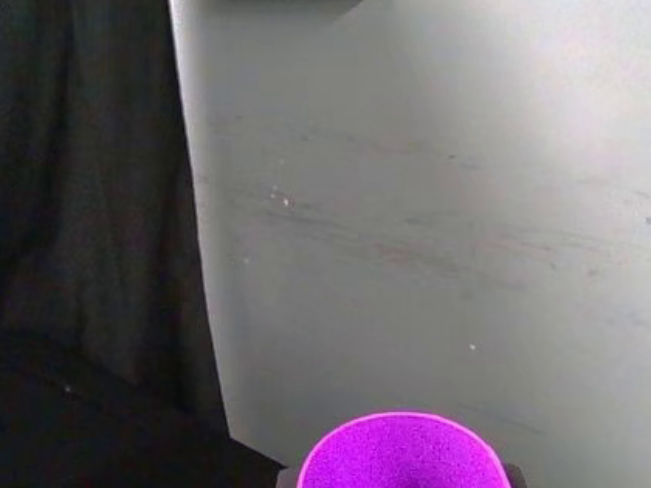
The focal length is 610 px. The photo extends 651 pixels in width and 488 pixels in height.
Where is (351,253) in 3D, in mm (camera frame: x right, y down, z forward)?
(38, 14, 875)

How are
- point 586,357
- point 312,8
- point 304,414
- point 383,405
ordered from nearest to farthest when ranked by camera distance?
1. point 586,357
2. point 312,8
3. point 383,405
4. point 304,414

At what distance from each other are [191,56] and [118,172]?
8.71 inches

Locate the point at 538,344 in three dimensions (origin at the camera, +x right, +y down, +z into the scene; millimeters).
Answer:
(261, 123, 728)

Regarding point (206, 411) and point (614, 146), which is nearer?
point (614, 146)

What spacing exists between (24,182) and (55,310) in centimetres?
20.3

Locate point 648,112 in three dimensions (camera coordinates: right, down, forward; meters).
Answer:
(0.326, -0.133, 0.601)

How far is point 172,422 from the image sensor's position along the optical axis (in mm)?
680

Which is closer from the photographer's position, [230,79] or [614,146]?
[614,146]

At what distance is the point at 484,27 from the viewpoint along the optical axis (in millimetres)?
686

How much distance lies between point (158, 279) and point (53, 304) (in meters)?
0.160

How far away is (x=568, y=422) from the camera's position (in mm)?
729

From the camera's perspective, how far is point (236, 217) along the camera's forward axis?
1.004 metres

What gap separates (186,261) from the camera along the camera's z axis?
95.8 cm

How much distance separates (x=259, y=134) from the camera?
0.932 meters

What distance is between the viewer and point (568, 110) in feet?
2.132

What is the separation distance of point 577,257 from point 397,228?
237mm

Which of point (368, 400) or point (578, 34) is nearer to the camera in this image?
point (578, 34)

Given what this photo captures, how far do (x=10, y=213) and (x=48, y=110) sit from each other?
0.154 metres

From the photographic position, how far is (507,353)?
29.86 inches

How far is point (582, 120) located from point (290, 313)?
530 millimetres

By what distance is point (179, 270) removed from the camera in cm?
96.5

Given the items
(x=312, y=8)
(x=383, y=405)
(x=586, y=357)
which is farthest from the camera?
(x=383, y=405)
